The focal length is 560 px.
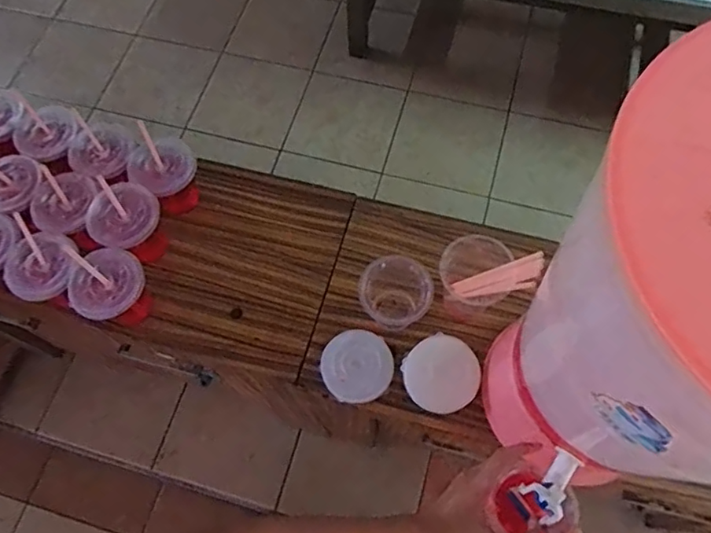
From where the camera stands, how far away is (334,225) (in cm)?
81.2

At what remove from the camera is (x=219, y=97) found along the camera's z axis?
5.295 ft

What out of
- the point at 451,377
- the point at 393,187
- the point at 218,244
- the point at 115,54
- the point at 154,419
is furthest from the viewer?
the point at 115,54

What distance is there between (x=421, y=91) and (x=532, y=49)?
1.080 feet

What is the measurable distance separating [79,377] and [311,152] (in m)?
0.810

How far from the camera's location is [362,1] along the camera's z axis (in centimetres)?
151.4

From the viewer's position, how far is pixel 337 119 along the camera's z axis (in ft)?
5.210

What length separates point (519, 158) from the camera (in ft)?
4.905

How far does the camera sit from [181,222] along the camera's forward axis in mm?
809

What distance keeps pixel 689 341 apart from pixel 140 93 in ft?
5.319

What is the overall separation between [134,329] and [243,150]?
0.884m

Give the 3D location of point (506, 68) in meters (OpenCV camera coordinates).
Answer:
(0.428, -0.559, 1.577)

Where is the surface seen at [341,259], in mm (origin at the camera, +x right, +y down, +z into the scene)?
(-20, -9, 793)

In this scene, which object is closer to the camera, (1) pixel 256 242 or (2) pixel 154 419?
(1) pixel 256 242

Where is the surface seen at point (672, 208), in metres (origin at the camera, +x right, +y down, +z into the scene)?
(0.147, -0.027, 0.259)

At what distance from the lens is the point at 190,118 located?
62.19 inches

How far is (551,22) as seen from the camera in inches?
61.94

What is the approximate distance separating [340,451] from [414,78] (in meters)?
1.050

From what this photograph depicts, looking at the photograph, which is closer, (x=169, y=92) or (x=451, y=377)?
(x=451, y=377)

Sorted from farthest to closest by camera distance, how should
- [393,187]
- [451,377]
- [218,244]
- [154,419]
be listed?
[393,187] > [154,419] > [218,244] > [451,377]

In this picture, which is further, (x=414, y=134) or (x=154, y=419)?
(x=414, y=134)

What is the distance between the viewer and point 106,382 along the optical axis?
1.278 meters

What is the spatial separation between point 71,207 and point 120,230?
80mm
